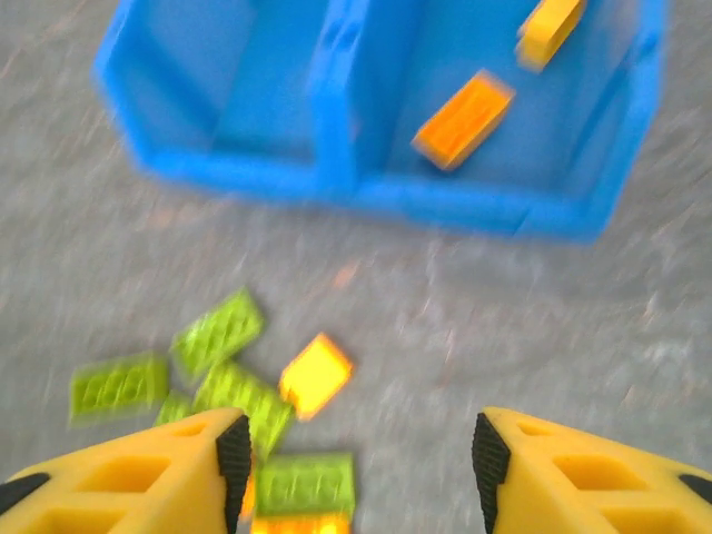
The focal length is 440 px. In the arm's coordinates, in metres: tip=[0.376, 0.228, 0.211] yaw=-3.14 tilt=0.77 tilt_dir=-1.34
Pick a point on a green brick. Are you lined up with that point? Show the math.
Green brick: at (305, 484)
Spot straight below the gripper: (427, 404)
Gap right in the picture ~ -0.077 m
Gap up in the picture ~ -0.048 m
Picture right, in the arm's axes = (cos(yaw), sin(yaw)) = (cos(-3.14), sin(-3.14)) = (-1.000, -0.002)
Picture up, in the arm's axes = (-sin(yaw), cos(yaw)) = (0.002, -1.000)
Move = gap right * picture right + gap up * picture up = -0.077 * (-1.000, -0.002) + (-0.048) * (0.002, -1.000) = (0.077, 0.048) m
Target = tip + move = (0.376, 0.228) + (0.077, 0.048) = (0.453, 0.276) m
Distance to move = sqrt(0.077**2 + 0.048**2) = 0.091 m
Lined up (within 0.02 m)? 0.091 >= 0.02, so no
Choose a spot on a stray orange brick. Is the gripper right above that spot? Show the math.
Stray orange brick: at (319, 372)
Spot straight below the gripper: (427, 404)
Gap right in the picture ~ -0.067 m
Gap up in the picture ~ 0.020 m
Picture right, in the arm's axes = (cos(yaw), sin(yaw)) = (cos(-3.14), sin(-3.14)) = (-1.000, -0.002)
Picture up, in the arm's axes = (-sin(yaw), cos(yaw)) = (0.002, -1.000)
Move = gap right * picture right + gap up * picture up = -0.067 * (-1.000, -0.002) + 0.020 * (0.002, -1.000) = (0.067, -0.020) m
Target = tip + move = (0.376, 0.228) + (0.067, -0.020) = (0.443, 0.208) m
Distance to move = sqrt(0.067**2 + (-0.020)**2) = 0.070 m
Lined up (within 0.02 m)? 0.070 >= 0.02, so no
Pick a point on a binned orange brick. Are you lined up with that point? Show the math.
Binned orange brick: at (471, 116)
Spot straight below the gripper: (427, 404)
Gap right in the picture ~ 0.039 m
Gap up in the picture ~ 0.187 m
Picture right, in the arm's axes = (cos(yaw), sin(yaw)) = (cos(-3.14), sin(-3.14)) = (-1.000, -0.002)
Picture up, in the arm's axes = (-sin(yaw), cos(yaw)) = (0.002, -1.000)
Move = gap right * picture right + gap up * picture up = 0.039 * (-1.000, -0.002) + 0.187 * (0.002, -1.000) = (-0.039, -0.187) m
Target = tip + move = (0.376, 0.228) + (-0.039, -0.187) = (0.337, 0.041) m
Distance to move = sqrt((-0.039)**2 + (-0.187)**2) = 0.191 m
Lined up (within 0.02 m)? 0.191 >= 0.02, so no
